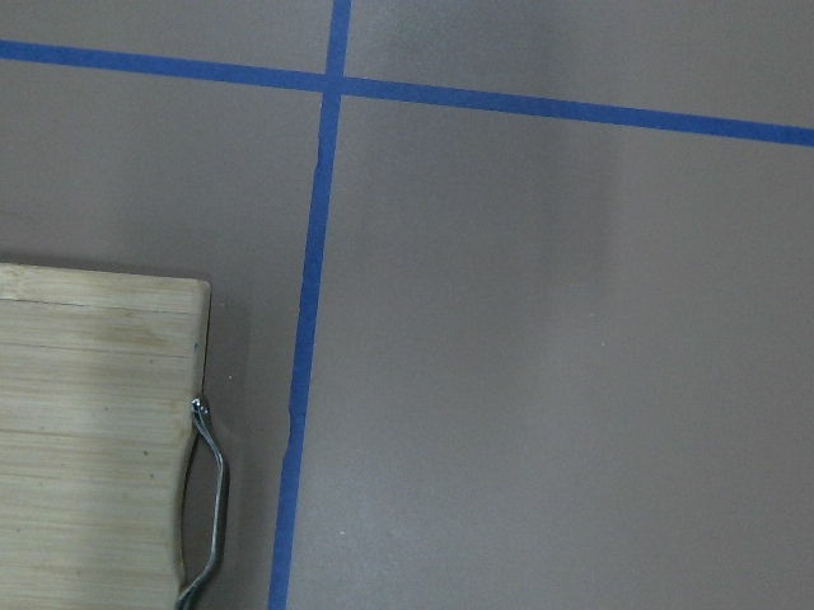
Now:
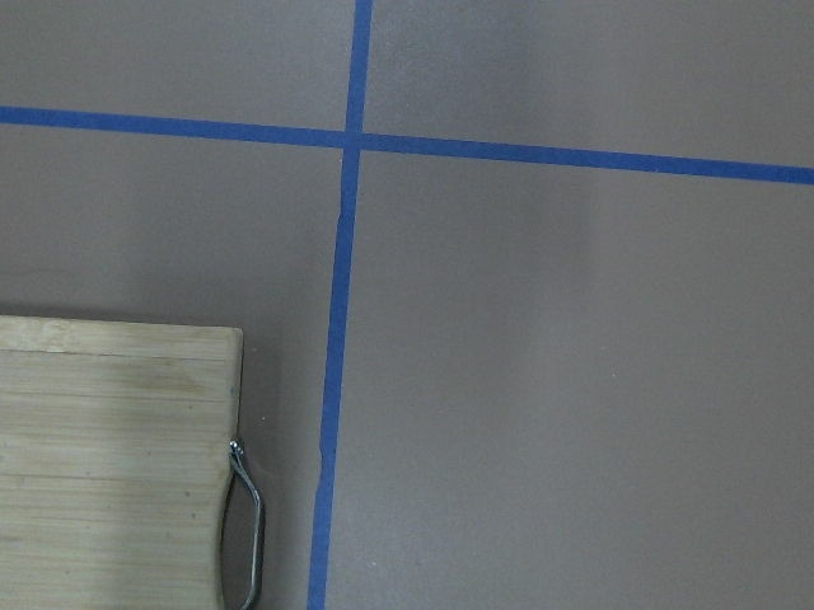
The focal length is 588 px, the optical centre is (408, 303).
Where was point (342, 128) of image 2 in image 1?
[322, 71]
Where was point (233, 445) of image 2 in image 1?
[196, 403]
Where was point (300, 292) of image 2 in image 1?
[273, 245]
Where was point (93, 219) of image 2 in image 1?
[54, 160]
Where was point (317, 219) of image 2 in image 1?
[292, 167]
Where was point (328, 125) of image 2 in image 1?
[307, 67]
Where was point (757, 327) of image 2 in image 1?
[757, 297]
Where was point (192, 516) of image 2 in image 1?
[151, 477]
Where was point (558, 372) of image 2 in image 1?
[544, 339]
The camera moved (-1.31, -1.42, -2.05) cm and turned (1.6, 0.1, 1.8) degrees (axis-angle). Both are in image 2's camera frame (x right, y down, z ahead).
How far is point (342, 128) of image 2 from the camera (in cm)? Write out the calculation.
Same point in image 1: (322, 71)
Lens distortion: small
Without the rotation = (322, 71) rotated by (-1.6, -0.1, -1.8) degrees = (315, 93)
Disparity in y = 93 - 128 = -35 px
Pixels from centre = 93 - 303 = -210 px
Depth = (focal length * move down - pixels from centre * move ahead) / disparity = (588 * (-1.42) - (-210) * (-2.05)) / (-35) = (-834.96 - 430.5) / (-35) = -1265.46 / (-35) = 36.2 cm
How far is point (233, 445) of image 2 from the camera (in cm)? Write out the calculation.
Same point in image 1: (196, 403)
Lens distortion: small
Without the rotation = (196, 403) rotated by (-1.6, -0.1, -1.8) degrees = (197, 427)
Disparity in x = 197 - 233 = -36 px
Pixels from centre = 197 - 408 = -211 px
Depth = (focal length * move right - pixels from centre * move ahead) / disparity = (588 * (-1.31) - (-211) * (-2.05)) / (-36) = (-770.28 - 432.55) / (-36) = -1202.83 / (-36) = 33.4 cm
